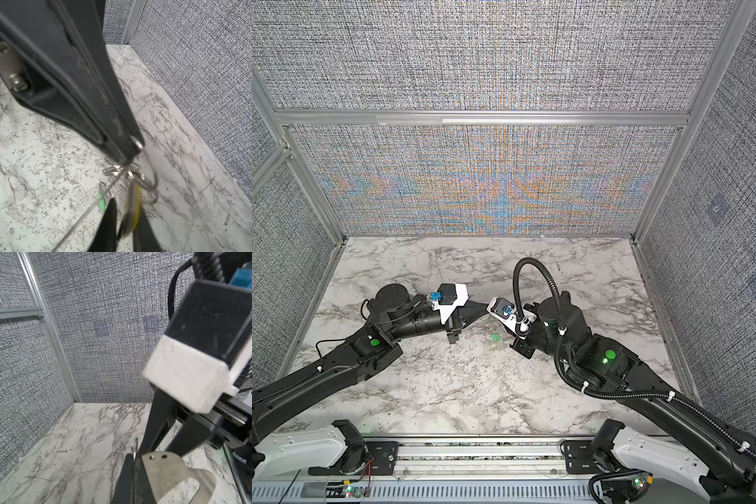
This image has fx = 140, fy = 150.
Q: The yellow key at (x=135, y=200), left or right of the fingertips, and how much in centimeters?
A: right by 0.7
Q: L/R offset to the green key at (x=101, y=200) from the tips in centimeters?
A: left by 5.3
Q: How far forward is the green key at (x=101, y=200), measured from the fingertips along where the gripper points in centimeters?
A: 16.7
